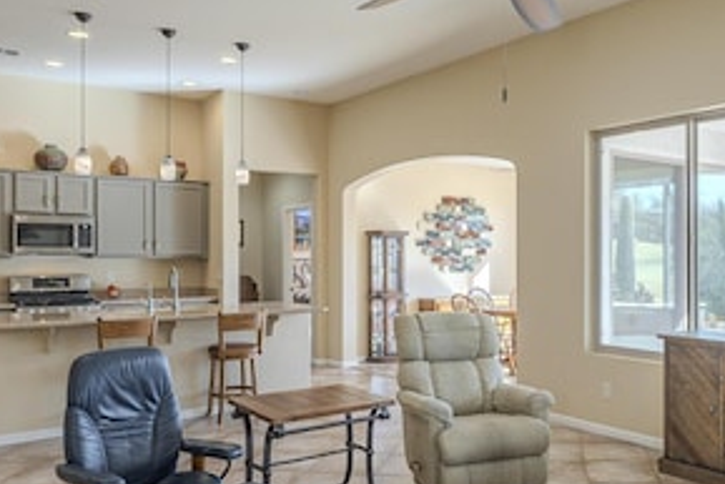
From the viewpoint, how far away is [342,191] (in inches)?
348

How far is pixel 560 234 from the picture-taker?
5722mm

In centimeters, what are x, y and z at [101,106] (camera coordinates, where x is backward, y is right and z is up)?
(-872, -288, 153)

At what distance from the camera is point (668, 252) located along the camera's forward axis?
5189 millimetres

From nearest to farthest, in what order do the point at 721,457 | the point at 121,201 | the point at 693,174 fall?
the point at 721,457 → the point at 693,174 → the point at 121,201

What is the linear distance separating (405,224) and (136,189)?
3.38 m

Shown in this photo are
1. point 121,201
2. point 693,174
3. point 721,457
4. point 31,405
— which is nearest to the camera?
point 721,457

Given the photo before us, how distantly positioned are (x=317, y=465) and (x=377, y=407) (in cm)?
110

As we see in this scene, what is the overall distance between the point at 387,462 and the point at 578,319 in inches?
75.0

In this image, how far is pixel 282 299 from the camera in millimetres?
10241

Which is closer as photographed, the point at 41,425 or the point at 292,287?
the point at 41,425

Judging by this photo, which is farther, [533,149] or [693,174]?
[533,149]

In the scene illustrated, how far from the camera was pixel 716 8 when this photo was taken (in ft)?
14.8

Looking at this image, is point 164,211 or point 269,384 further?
point 164,211

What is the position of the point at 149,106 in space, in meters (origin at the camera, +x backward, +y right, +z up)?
(-8.98, -2.44, 1.60)

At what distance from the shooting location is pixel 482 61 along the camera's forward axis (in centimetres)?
660

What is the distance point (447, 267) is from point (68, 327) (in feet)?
18.0

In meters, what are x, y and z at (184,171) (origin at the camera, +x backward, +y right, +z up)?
(-8.99, -2.05, 0.83)

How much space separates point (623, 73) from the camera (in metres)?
5.17

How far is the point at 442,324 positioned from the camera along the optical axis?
4564 millimetres

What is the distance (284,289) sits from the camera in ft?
32.9

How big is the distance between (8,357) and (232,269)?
3.10m

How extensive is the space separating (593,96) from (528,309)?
6.12ft
